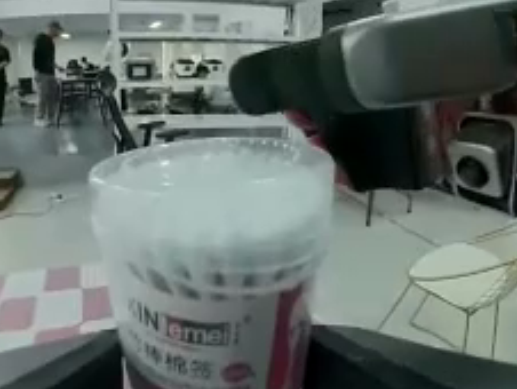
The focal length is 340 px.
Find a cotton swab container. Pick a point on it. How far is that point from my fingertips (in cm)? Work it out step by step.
Where the fingertips would meet: at (239, 326), depth ≈ 11.0 cm
Cotton swab container: at (211, 275), depth ≈ 6.4 cm
Ahead = object depth − fingertip depth = 6.4 − 11.0 = -4.6 cm
Right of the fingertips ≈ -0.9 cm
Down from the fingertips ≈ -3.3 cm
Straight-line distance = √(ahead² + right² + down²) = √((-4.6)² + (-0.9)² + (-3.3)²) = 5.7 cm
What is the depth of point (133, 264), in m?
0.068
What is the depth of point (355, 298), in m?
1.765
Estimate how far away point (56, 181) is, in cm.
331.9
